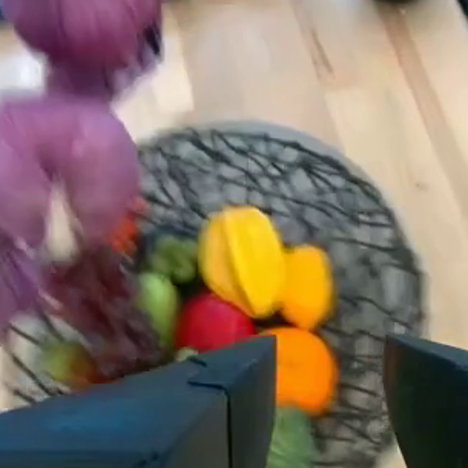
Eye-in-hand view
Could you tell me the width of the ridged yellow fruit seen at (241, 249)?

~74 millimeters

What is the Euclidean distance between the red apple seen at (214, 322) and the ridged yellow fruit seen at (241, 249)?

~67 millimeters

